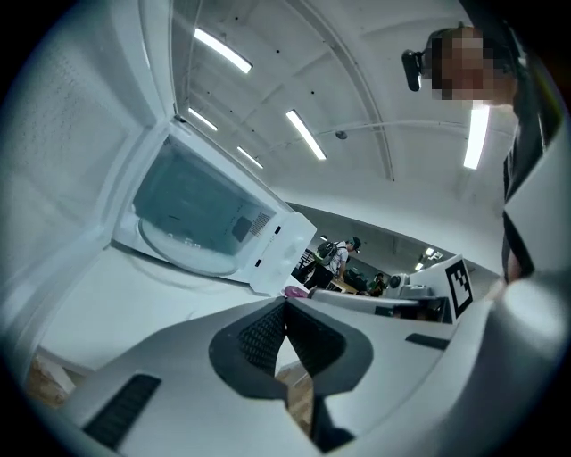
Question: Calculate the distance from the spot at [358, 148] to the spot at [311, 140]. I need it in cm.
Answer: 116.1 centimetres

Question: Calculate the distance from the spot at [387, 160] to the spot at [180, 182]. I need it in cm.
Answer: 337.6 centimetres

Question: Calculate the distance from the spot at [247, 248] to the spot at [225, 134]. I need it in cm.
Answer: 586.1 centimetres

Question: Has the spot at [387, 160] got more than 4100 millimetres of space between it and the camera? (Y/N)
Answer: N

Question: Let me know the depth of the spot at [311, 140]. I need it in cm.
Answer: 228.0 centimetres

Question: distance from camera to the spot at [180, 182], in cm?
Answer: 35.8 centimetres

